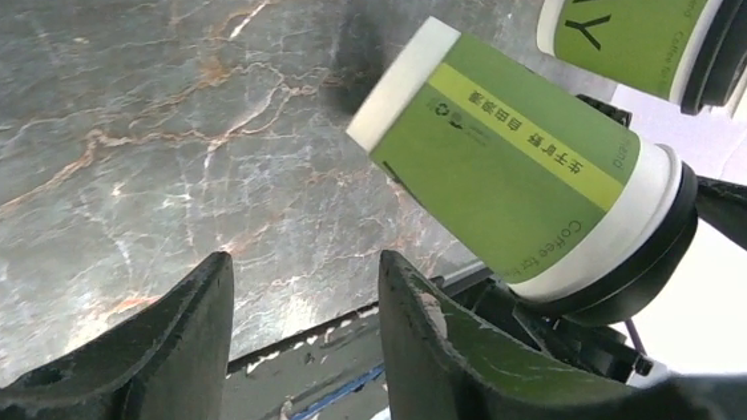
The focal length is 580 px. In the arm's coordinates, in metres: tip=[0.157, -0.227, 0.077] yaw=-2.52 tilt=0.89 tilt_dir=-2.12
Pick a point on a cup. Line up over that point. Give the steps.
Cup: pixel (655, 27)
Spot straight below the gripper: (140, 174)
Gap right in the image ≈ 0.314 m
Gap up in the image ≈ -0.008 m (measured parallel to the ground, though from here the point appears above the landing spot)
Image right, in the arm's axes = (cos(yaw), sin(yaw)) = (cos(-2.52), sin(-2.52)) = (-0.813, -0.582)
Image up, in the arm's axes = (-sin(yaw), cos(yaw)) = (0.582, -0.813)
Move = gap right * image right + gap up * image up = 0.314 * (-0.813, -0.582) + (-0.008) * (0.582, -0.813) = (-0.260, -0.176) m
Target = tip + move = (0.157, -0.227) + (-0.260, -0.176) = (-0.103, -0.403) m
Distance to move = sqrt((-0.260)^2 + (-0.176)^2) = 0.314 m
Lined up to begin with (within 0.02 m)? 0.314 >= 0.02, so no
